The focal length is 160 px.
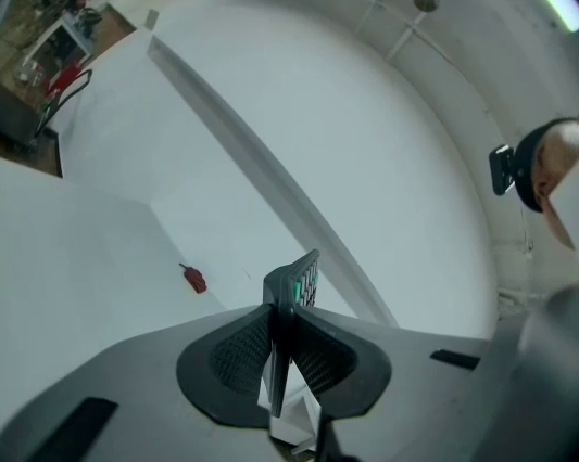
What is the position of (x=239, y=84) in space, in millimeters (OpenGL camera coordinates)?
(-243, 769, -653)

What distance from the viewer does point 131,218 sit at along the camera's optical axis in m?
0.508

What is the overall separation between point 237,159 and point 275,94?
0.394m

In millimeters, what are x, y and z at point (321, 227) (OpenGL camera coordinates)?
(153, 18, -794)

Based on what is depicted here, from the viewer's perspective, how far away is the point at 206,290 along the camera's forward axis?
2.348ft

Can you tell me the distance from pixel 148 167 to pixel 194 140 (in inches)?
12.28

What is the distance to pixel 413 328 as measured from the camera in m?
0.809

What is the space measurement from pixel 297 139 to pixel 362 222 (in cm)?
48.6

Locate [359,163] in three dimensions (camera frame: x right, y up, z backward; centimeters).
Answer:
(34.4, 33.0, -74.7)

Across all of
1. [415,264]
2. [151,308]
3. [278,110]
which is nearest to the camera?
[151,308]

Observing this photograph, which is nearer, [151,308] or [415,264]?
[151,308]

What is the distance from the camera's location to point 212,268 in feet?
2.428

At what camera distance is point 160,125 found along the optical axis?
0.701 meters

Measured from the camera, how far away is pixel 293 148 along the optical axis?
686mm

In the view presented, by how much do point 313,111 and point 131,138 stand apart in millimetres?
1094

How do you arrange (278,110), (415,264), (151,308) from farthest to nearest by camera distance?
(415,264), (278,110), (151,308)

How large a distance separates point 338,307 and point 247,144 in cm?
97.7

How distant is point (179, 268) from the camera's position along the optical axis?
63.1 cm

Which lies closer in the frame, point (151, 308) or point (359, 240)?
point (151, 308)

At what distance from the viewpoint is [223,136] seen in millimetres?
762

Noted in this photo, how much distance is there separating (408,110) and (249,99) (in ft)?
3.507

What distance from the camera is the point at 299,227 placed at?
80.8cm
